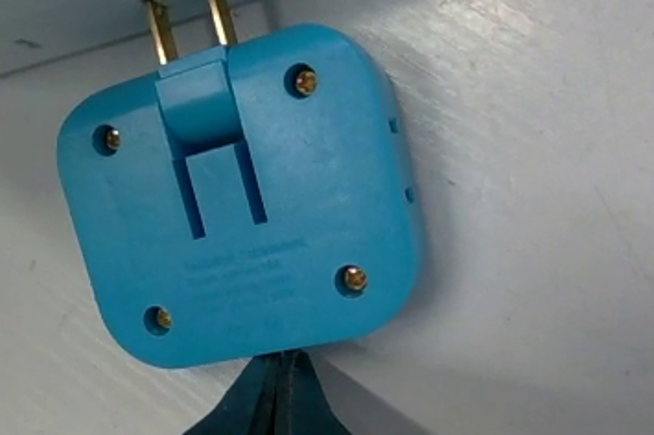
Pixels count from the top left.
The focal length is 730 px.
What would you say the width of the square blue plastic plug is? 64 millimeters
